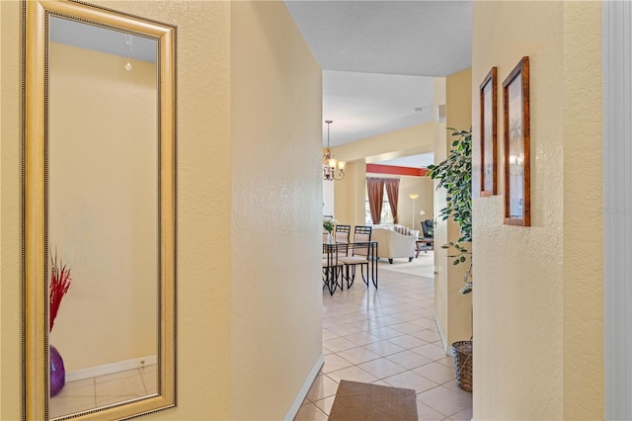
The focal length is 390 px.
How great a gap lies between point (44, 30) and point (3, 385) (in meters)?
1.13

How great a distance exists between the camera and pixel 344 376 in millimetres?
2992

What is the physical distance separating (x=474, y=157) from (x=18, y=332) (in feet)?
6.73

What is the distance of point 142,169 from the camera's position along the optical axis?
1442mm

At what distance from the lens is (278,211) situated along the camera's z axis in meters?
2.12

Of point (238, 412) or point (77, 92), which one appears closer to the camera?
point (77, 92)

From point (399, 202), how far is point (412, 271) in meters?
6.29

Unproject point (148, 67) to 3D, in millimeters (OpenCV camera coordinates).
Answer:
(-621, -529, 1435)

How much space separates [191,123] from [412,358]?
2.81 m

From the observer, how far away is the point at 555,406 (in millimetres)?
1051

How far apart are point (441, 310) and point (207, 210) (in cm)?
311

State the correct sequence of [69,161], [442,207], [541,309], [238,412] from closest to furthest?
[541,309], [69,161], [238,412], [442,207]

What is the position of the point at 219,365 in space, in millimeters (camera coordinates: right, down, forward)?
(-381, 611, 1529)

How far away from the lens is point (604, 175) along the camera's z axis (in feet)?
2.97

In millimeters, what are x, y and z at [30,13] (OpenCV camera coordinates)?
(-904, -623, 1223)

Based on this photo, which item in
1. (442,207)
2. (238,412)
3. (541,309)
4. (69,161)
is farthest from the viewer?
(442,207)

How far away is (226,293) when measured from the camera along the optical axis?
1.53 m

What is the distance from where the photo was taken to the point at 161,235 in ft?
4.74

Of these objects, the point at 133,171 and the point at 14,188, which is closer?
the point at 14,188

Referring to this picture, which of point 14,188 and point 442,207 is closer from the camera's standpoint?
point 14,188

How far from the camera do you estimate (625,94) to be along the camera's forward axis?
2.82 feet

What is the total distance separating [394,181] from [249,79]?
1252 centimetres

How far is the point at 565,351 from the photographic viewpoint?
3.22ft
